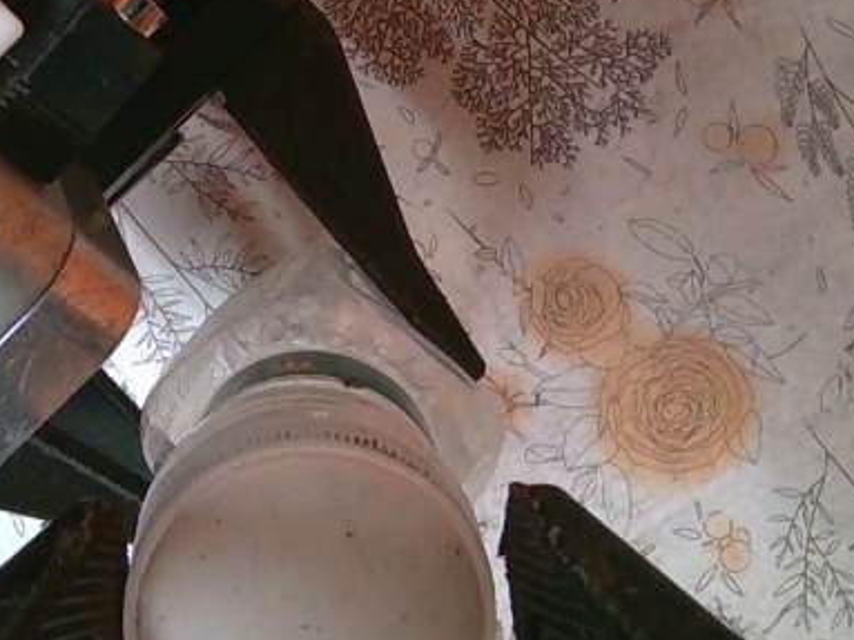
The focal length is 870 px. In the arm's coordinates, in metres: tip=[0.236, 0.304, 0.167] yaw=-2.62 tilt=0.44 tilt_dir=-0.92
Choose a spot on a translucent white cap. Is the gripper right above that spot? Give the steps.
Translucent white cap: pixel (311, 612)
Where the gripper would land: (320, 533)
Gap right in the picture ≈ -0.001 m
Gap up in the picture ≈ -0.005 m
Picture right, in the arm's axes = (cos(yaw), sin(yaw)) = (cos(-2.62), sin(-2.62)) = (-0.867, -0.498)
Picture up, in the arm's axes = (-sin(yaw), cos(yaw)) = (0.498, -0.867)
Move = gap right * picture right + gap up * picture up = -0.001 * (-0.867, -0.498) + (-0.005) * (0.498, -0.867) = (-0.002, 0.005) m
Goal = tip + move = (0.236, 0.304) + (-0.002, 0.005) = (0.234, 0.309) m
Length of the move = sqrt((-0.002)^2 + 0.005^2) = 0.005 m
Lined up (within 0.02 m)? 0.005 < 0.02, so yes
